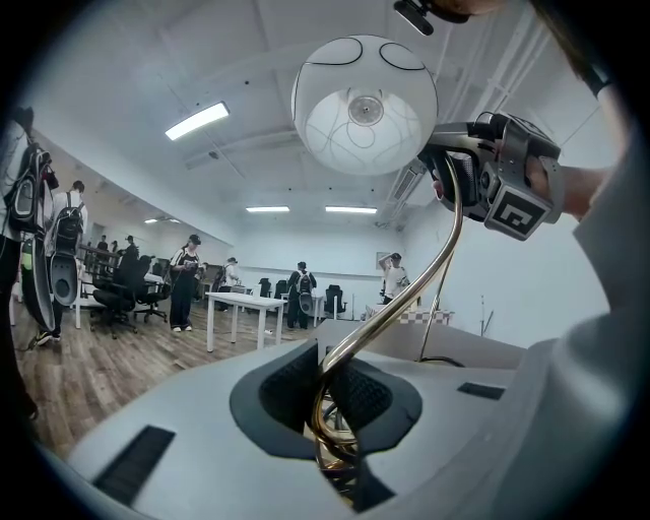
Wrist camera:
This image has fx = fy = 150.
> i need the depth for the point at 462,237
Looks like 2.03 meters.
> Is the point at 319,230 or the point at 205,167 the nearer one?
The point at 205,167 is nearer.
> Does the point at 257,146 appear closer to the camera than the point at 367,276 in this picture?
yes
> How far away does the point at 355,286 sit from the point where this was shot?
I'd estimate 4.50 meters.
> So how far away from us is the point at 445,216 in this picture?
I'd estimate 2.50 meters.
> The point at 205,167 to the point at 355,286, how far?
They're about 5.06 meters apart.
